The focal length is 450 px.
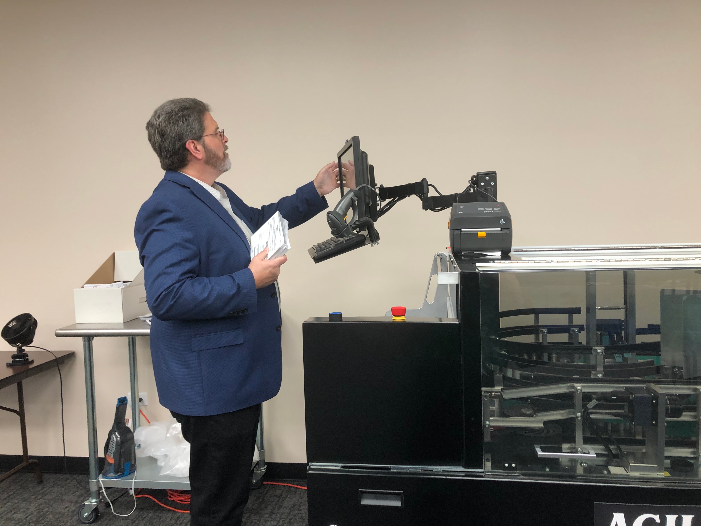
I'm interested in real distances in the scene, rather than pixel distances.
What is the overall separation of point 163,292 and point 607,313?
1.11 meters

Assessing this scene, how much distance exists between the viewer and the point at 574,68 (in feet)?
7.02

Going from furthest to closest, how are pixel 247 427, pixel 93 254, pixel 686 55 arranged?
pixel 93 254, pixel 686 55, pixel 247 427

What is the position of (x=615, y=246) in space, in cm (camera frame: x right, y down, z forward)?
(84, -5, 141)

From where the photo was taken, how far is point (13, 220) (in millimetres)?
2482

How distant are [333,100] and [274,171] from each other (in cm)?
47

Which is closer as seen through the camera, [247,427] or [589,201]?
[247,427]

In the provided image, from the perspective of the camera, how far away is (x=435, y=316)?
1.49 m

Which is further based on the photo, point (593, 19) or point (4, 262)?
point (4, 262)

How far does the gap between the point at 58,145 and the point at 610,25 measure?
289 cm

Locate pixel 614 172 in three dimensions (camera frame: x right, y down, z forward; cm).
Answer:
(128, -44, 216)

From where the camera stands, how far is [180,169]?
148cm

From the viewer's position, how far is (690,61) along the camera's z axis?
2.09 meters

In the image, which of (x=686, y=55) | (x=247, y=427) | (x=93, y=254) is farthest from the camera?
(x=93, y=254)

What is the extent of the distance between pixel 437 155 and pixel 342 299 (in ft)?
2.89

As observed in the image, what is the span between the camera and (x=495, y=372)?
946mm

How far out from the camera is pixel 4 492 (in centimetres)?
229

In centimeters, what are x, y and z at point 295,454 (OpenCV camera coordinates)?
(-30, 103, 240)

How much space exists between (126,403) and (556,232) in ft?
7.41

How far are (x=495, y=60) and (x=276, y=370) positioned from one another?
1.78 meters

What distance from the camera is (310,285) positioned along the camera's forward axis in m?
2.35

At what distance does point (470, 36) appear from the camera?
2178mm

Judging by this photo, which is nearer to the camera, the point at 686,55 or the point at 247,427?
the point at 247,427
